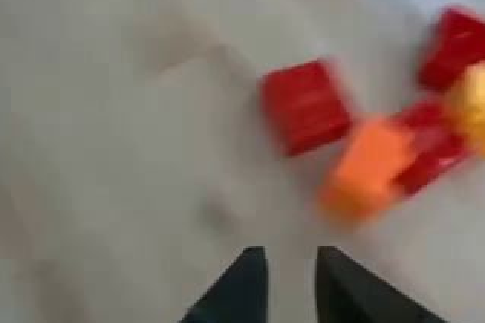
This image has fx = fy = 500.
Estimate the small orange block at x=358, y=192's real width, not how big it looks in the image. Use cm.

approximately 2.5 cm

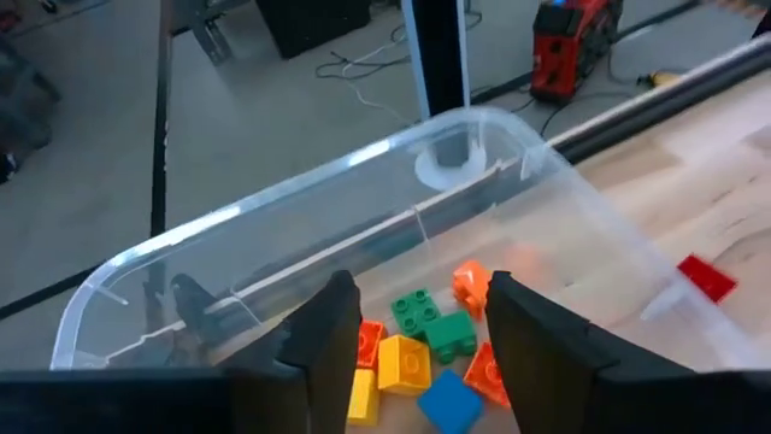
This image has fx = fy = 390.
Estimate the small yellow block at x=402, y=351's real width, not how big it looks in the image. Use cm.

approximately 3.5 cm

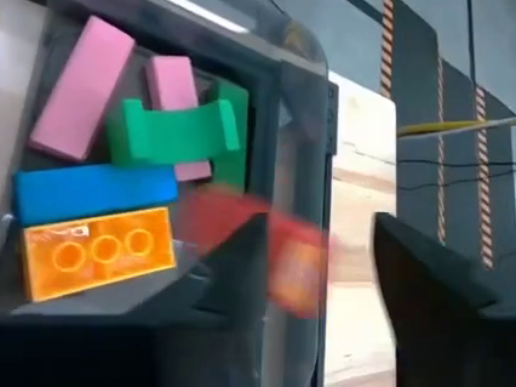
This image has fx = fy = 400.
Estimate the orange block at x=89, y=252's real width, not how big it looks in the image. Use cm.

approximately 3.2 cm

